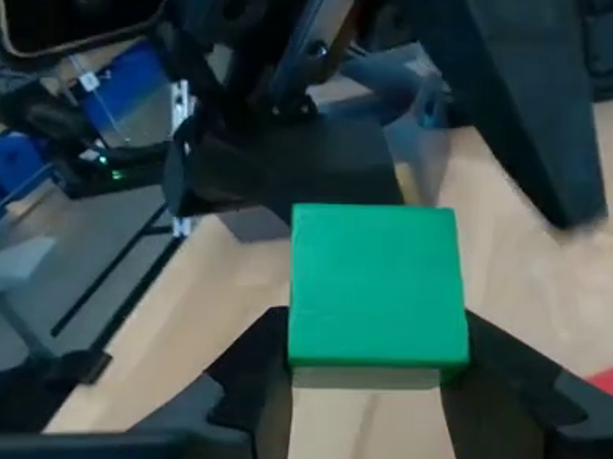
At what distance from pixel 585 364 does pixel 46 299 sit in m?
2.548

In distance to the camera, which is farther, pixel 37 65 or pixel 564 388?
pixel 37 65

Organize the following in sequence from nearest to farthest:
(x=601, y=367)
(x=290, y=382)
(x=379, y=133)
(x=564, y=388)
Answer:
1. (x=564, y=388)
2. (x=290, y=382)
3. (x=379, y=133)
4. (x=601, y=367)

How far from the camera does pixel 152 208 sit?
277.9 centimetres

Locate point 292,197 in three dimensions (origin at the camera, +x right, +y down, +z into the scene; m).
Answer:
(-0.004, -0.009, 0.142)

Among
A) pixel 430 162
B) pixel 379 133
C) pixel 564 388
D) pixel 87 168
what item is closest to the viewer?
pixel 564 388

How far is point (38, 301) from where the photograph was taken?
7.891 ft

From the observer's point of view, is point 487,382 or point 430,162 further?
point 430,162

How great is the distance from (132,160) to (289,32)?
58.1 centimetres

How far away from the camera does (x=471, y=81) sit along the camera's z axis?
8.6 cm

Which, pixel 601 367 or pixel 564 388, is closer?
pixel 564 388

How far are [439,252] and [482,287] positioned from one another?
21.8cm

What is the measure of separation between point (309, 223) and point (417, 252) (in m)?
0.020

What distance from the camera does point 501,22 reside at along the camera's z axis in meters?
0.083

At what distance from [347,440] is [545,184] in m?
0.200

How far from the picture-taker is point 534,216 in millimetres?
323

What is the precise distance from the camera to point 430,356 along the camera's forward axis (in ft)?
0.271

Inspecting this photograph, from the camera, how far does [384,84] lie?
44.0 cm

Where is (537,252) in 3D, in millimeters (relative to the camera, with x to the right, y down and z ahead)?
(136, 13, 297)

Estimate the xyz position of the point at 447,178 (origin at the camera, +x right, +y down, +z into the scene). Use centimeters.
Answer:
(10.9, -4.0, 39.5)

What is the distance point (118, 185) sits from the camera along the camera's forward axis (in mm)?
676

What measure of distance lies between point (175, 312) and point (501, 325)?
0.242 m

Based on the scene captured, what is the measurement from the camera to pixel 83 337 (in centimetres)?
202.0
